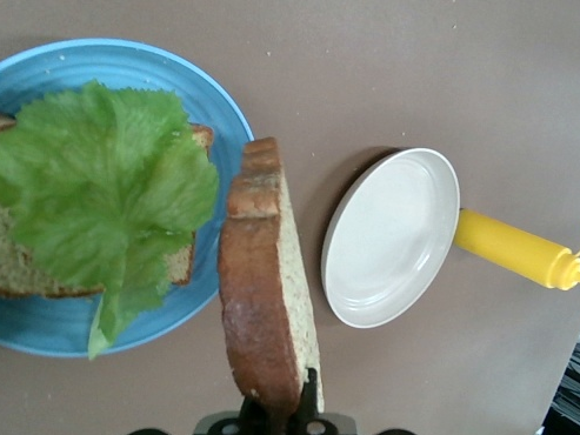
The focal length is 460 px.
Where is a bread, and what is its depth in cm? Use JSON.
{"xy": [267, 310], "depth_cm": 12.6}
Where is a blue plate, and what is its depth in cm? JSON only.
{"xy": [34, 325], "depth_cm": 28.6}
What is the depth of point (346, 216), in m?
0.447
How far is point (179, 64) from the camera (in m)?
0.278
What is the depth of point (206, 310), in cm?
38.4
